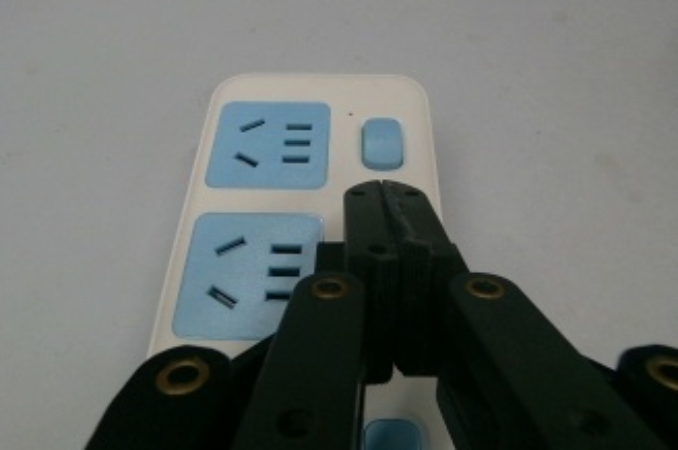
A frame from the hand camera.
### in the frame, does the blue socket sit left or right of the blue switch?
left

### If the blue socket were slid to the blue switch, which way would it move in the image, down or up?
up

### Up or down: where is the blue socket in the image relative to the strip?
down

